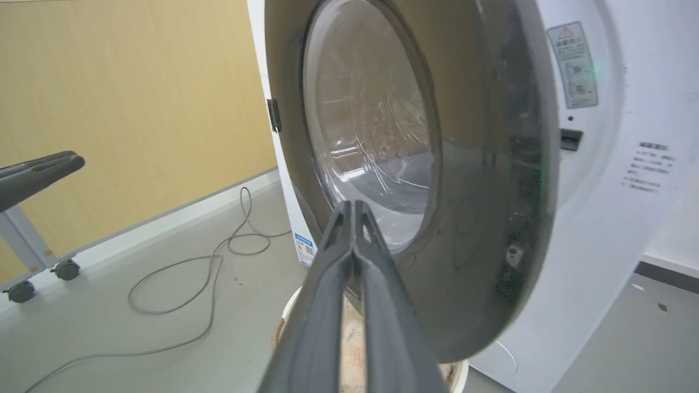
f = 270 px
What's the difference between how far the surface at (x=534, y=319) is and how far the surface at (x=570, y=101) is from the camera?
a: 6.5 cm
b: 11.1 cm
b
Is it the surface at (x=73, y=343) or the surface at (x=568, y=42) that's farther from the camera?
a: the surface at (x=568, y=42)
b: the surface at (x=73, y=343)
b
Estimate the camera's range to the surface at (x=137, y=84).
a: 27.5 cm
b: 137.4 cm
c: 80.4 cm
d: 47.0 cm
c
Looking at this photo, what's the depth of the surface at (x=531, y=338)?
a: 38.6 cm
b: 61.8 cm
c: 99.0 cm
a
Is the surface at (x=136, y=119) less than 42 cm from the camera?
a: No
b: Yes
a
